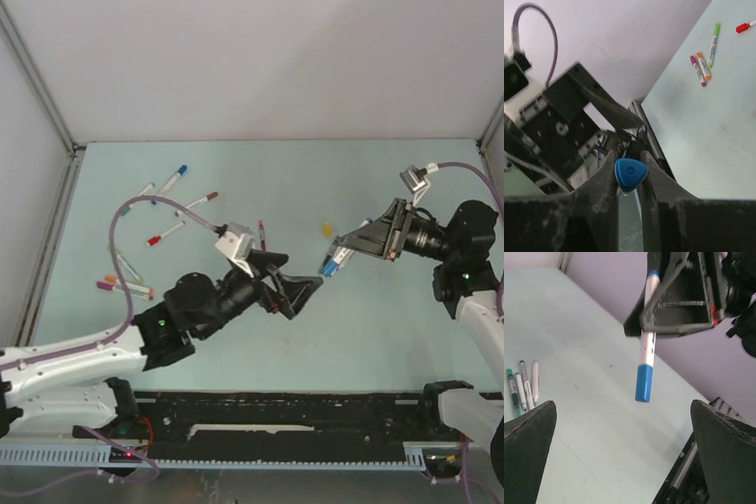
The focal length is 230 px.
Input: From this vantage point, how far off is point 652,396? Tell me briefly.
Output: Its depth is about 59.5 cm.
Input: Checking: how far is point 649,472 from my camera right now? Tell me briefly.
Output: It's roughly 44.5 cm from the lens.
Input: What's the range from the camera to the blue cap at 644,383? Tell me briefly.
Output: Maybe 18.2 cm.
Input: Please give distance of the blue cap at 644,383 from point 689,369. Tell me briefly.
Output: 59.4 cm
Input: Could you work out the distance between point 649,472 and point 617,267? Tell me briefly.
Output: Just about 62.2 cm.
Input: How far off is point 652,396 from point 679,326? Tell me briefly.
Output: 40.0 cm
